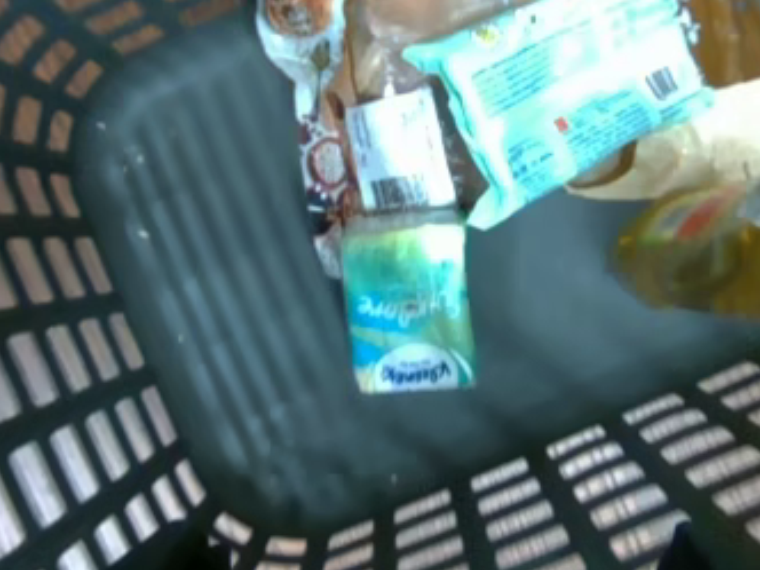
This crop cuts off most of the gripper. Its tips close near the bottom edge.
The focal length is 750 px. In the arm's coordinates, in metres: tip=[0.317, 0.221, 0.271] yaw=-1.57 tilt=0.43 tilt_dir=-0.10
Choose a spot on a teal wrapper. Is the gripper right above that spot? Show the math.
Teal wrapper: pixel (582, 72)
Where the gripper would land: (393, 367)
Gap right in the picture ≈ 0.073 m
Gap up in the picture ≈ 0.119 m
Picture right, in the arm's axes = (cos(yaw), sin(yaw)) = (cos(-1.57), sin(-1.57)) = (0.001, -1.000)
Picture up, in the arm's axes = (-sin(yaw), cos(yaw)) = (1.000, 0.001)
Move = gap right * picture right + gap up * picture up = 0.073 * (0.001, -1.000) + 0.119 * (1.000, 0.001) = (0.119, -0.073) m
Target = tip + move = (0.317, 0.221) + (0.119, -0.073) = (0.436, 0.148) m
Distance to move = sqrt(0.119^2 + (-0.073)^2) = 0.140 m
Lined up (within 0.02 m)? 0.140 >= 0.02, so no
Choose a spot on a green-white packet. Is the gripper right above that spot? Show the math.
Green-white packet: pixel (410, 305)
Where the gripper would land: (393, 367)
Gap right in the picture ≈ 0.006 m
Gap up in the picture ≈ 0.026 m
Picture right, in the arm's axes = (cos(yaw), sin(yaw)) = (cos(-1.57), sin(-1.57)) = (0.001, -1.000)
Picture up, in the arm's axes = (-sin(yaw), cos(yaw)) = (1.000, 0.001)
Move = gap right * picture right + gap up * picture up = 0.006 * (0.001, -1.000) + 0.026 * (1.000, 0.001) = (0.026, -0.006) m
Target = tip + move = (0.317, 0.221) + (0.026, -0.006) = (0.343, 0.215) m
Distance to move = sqrt(0.026^2 + (-0.006)^2) = 0.027 m
Lined up (within 0.02 m)? 0.027 >= 0.02, so no
